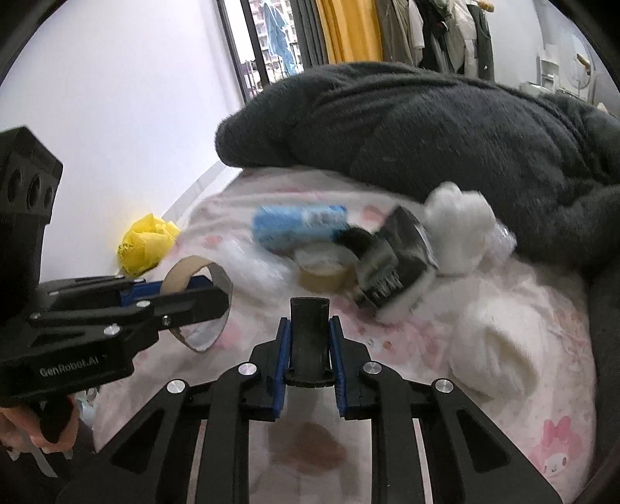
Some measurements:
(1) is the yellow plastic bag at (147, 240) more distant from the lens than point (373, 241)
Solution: Yep
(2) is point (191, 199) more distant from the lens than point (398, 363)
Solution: Yep
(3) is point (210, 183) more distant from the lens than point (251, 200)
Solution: Yep
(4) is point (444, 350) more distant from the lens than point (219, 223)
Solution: Nope
